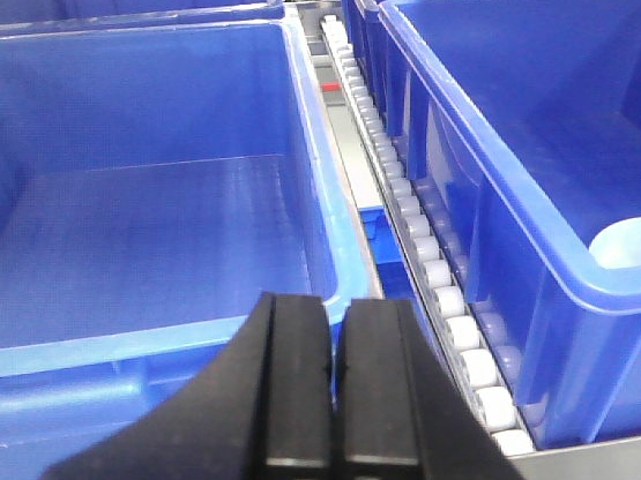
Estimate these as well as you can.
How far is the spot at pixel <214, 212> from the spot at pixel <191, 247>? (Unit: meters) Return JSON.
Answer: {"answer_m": 0.054}
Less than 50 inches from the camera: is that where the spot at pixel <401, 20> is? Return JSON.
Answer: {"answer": true}
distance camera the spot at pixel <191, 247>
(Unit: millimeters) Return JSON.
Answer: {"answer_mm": 550}
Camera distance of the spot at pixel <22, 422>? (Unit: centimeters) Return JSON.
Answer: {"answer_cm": 25.9}
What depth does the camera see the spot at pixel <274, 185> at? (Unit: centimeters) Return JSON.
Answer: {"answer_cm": 61.8}
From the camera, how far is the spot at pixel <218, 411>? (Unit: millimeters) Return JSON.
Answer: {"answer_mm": 81}
